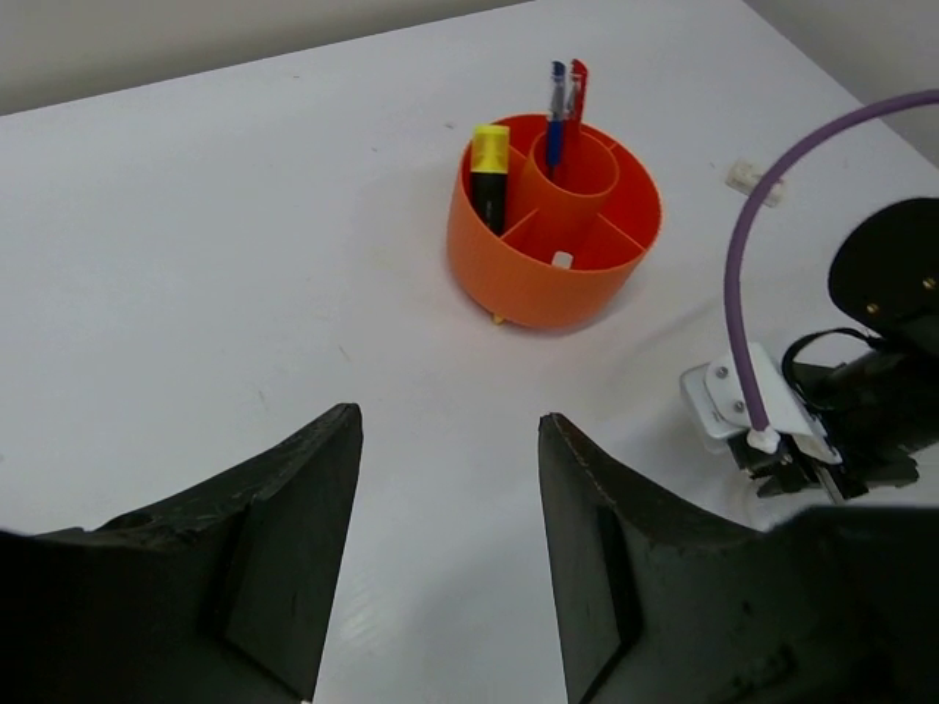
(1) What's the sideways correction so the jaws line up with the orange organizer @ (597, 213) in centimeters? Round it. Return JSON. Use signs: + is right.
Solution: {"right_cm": 9}
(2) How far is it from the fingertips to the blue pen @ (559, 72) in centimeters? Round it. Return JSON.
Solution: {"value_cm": 30}
